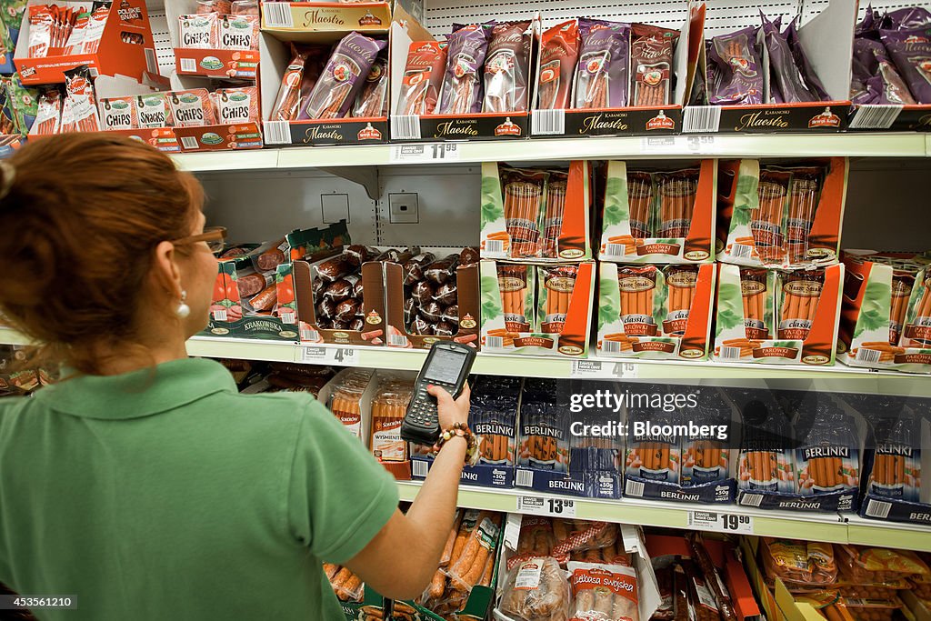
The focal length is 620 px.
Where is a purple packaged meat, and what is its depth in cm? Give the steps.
Location: (603, 65)
Opposite edges: (598, 107), (606, 22)
Apparent size = √((606 - 598)² + (107 - 22)²) = 85 px
Physical size ≈ 15.5 cm
Distance from the camera = focal length · physical size / apparent size = 620 · 15.5 / 85 = 113.1 cm
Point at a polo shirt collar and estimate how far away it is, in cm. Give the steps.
Location: (138, 390)
Opposite edges: (35, 397), (231, 377)
Apparent size = √((231 - 35)² + (397 - 377)²) = 197 px
Physical size ≈ 20.9 cm
Distance from the camera = focal length · physical size / apparent size = 620 · 20.9 / 197 = 65.8 cm
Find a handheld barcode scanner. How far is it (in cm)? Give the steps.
Location: (443, 376)
Opposite edges: (411, 441), (457, 343)
Apparent size = √((457 - 411)² + (441 - 343)²) = 108 px
Physical size ≈ 18.6 cm
Distance from the camera = focal length · physical size / apparent size = 620 · 18.6 / 108 = 106.8 cm
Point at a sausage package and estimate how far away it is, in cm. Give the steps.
Location: (783, 214)
Opposite edges: (718, 225), (845, 200)
Apparent size = √((845 - 718)² + (225 - 200)²) = 129 px
Physical size ≈ 22.7 cm
Distance from the camera = focal length · physical size / apparent size = 620 · 22.7 / 129 = 109.1 cm
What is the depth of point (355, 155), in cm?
113.2
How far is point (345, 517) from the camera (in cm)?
65.2
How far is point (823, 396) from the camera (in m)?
1.253
